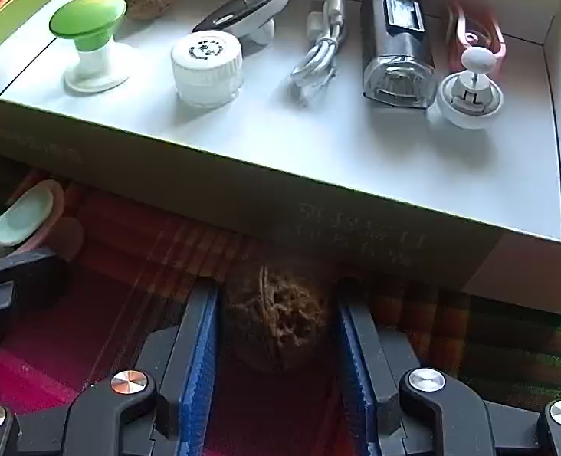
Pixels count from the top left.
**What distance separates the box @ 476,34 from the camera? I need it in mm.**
173

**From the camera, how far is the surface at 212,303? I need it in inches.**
4.3

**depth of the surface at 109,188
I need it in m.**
0.149

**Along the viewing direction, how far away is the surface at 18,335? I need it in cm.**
12.6

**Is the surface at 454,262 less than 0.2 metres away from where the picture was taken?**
Yes.

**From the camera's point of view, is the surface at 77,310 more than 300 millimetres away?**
No.

